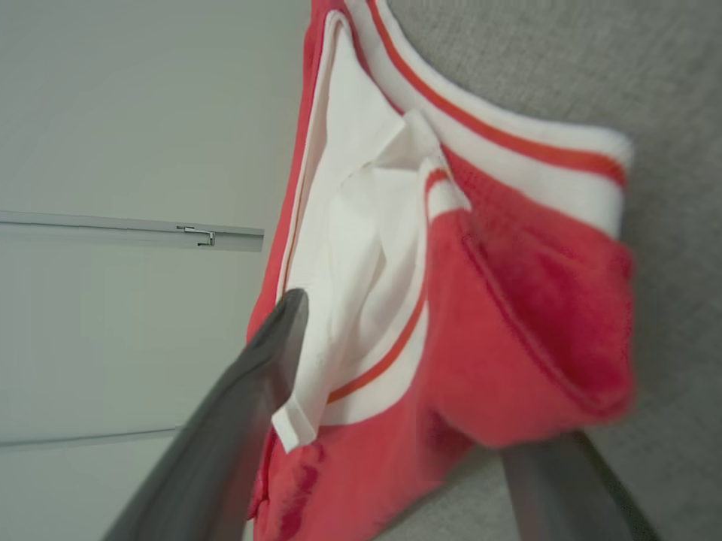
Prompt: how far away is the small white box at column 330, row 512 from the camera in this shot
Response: The camera can't see the small white box from here.

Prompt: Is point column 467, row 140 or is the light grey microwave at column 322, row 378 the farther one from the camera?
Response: No light grey microwave in view, so I can't say.

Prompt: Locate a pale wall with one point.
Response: column 74, row 113

